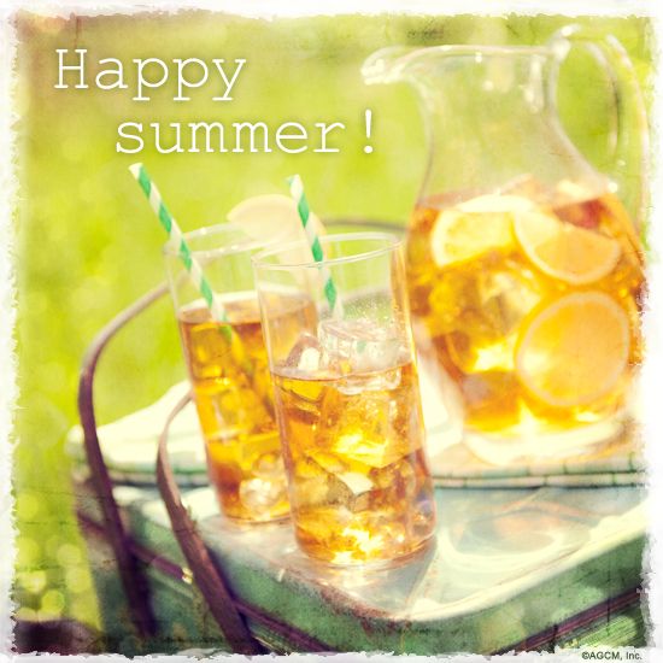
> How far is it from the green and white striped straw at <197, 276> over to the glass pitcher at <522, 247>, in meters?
~0.164 m
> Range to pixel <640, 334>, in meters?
~0.811 m
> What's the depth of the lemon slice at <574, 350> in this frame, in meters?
~0.773 m
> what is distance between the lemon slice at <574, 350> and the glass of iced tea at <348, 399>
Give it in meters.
~0.132 m
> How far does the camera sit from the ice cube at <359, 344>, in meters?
~0.714 m
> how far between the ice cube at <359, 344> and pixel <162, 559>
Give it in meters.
~0.178 m
